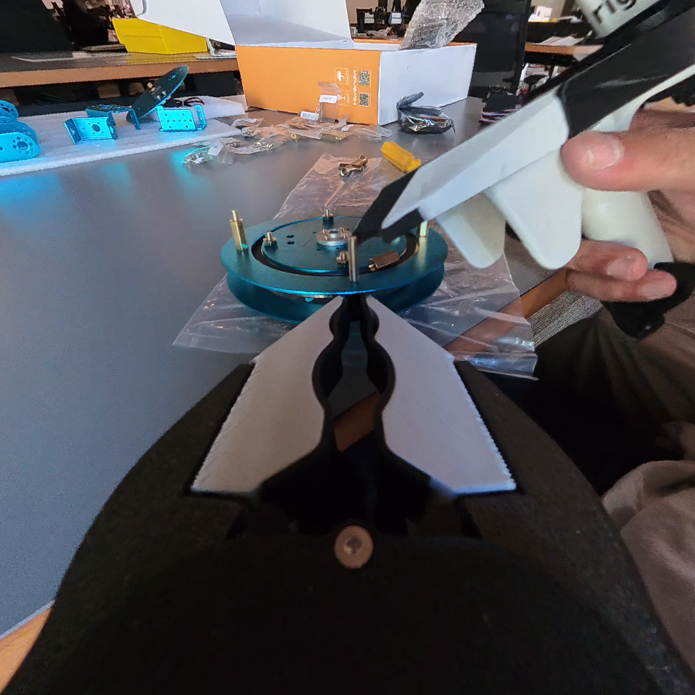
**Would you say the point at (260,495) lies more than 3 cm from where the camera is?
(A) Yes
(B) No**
A

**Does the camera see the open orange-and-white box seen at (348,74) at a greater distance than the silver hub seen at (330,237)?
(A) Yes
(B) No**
A

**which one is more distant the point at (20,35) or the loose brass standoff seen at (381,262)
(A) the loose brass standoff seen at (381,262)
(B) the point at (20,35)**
B

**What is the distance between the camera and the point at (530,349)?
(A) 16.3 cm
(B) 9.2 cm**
A

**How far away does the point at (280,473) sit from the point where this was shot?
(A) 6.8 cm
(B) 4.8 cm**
A

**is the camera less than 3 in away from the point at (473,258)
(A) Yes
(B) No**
B

